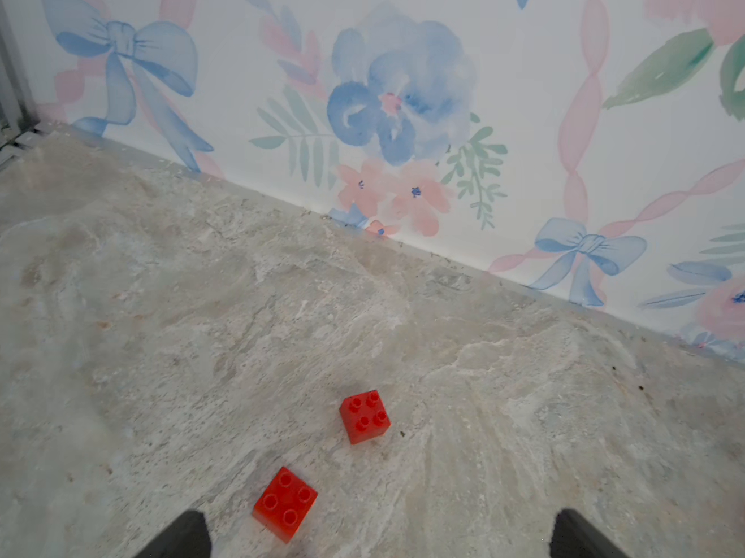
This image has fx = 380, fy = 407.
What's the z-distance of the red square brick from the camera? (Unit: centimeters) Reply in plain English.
It's about 25.4 cm away.
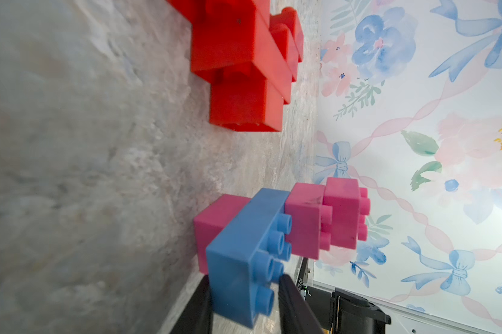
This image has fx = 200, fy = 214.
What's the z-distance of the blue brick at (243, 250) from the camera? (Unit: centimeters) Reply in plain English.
It's about 7.5 cm away.
